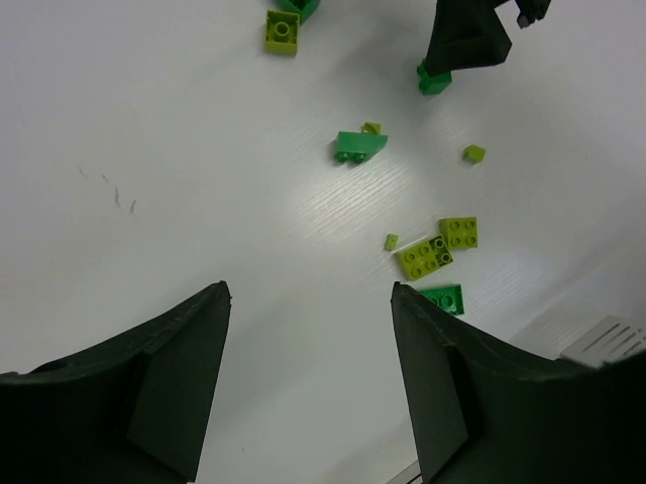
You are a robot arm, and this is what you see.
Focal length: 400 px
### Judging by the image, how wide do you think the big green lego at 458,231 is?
0.035 metres

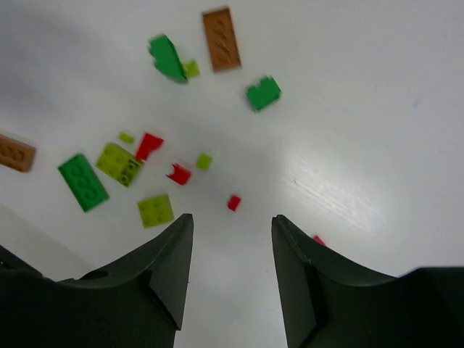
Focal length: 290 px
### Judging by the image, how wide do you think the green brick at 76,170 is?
0.035 metres

